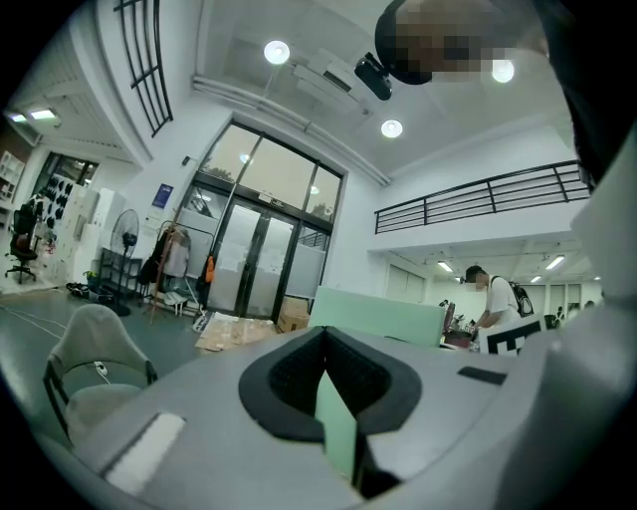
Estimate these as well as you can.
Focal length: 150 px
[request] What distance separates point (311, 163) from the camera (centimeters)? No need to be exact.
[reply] ~369 centimeters.
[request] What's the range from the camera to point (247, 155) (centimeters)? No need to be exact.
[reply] ~288 centimeters.
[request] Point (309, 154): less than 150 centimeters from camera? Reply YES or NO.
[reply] NO.
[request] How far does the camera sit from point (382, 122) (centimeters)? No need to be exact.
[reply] ~298 centimeters.
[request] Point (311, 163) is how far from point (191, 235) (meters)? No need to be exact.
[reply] ~3.29 meters.
